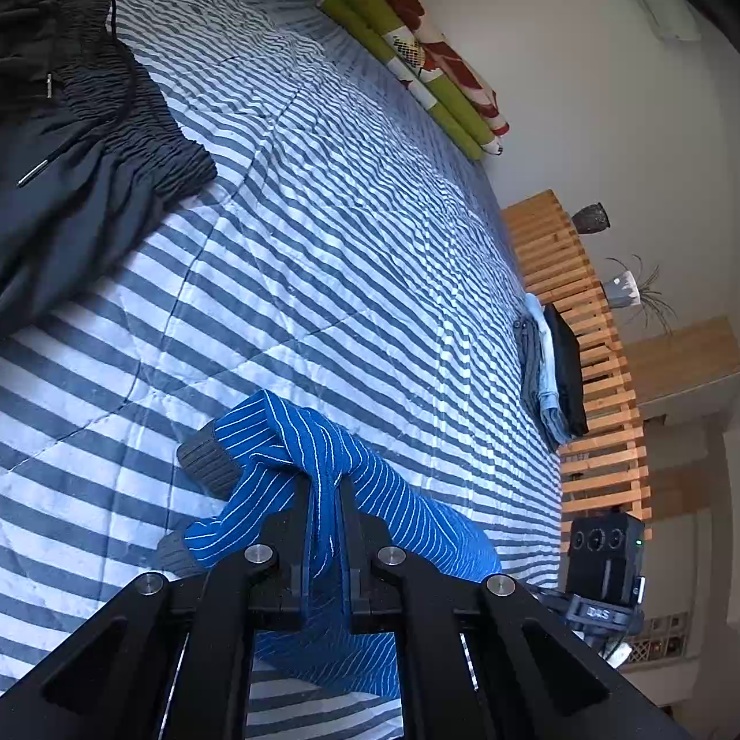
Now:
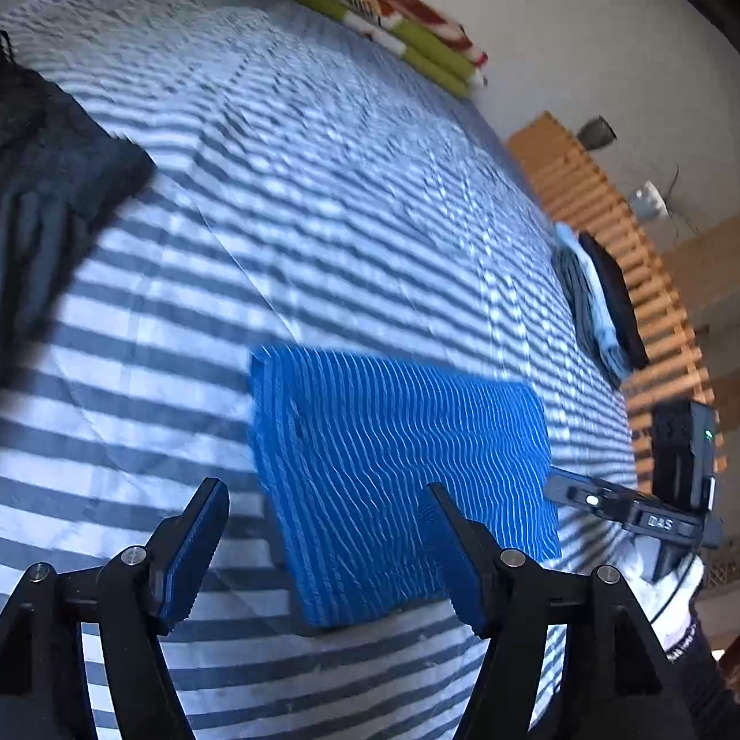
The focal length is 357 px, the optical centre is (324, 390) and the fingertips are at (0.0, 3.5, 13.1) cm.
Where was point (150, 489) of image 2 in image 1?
[168, 404]
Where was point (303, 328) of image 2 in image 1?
[294, 326]
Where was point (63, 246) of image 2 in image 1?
[145, 215]
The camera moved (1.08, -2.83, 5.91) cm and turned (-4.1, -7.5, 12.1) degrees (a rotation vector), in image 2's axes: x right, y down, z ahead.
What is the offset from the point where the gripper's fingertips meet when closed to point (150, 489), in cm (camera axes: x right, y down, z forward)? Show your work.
Match in image 1: (168, 404)
Lens distortion: too large to triangulate
Depth by eye ≈ 11.9 cm
Right of the camera ≈ -6.5 cm
Down from the camera ≈ 3.7 cm
Offset = (right, down, depth) - fingertips = (-6.5, 3.7, 11.9) - (0.0, 3.5, 13.1) = (-6.5, 0.2, -1.2) cm
Between the fingers? no
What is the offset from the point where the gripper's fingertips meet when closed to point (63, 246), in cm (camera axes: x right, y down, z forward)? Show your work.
Match in image 1: (145, 215)
Lens distortion: too large to triangulate
Depth by eye ≈ 11.2 cm
Right of the camera ≈ -11.0 cm
Down from the camera ≈ -6.1 cm
Offset = (right, down, depth) - fingertips = (-11.0, -6.1, 11.2) - (0.0, 3.5, 13.1) = (-11.0, -9.6, -1.9) cm
Between the fingers? no
